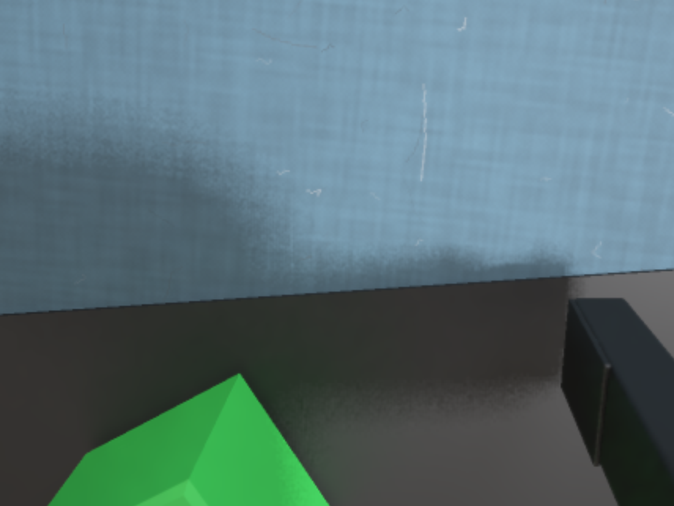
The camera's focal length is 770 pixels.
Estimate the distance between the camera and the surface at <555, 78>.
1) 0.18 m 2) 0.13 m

2

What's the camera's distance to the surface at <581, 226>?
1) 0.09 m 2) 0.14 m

2

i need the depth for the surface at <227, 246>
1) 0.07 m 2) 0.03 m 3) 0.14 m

3

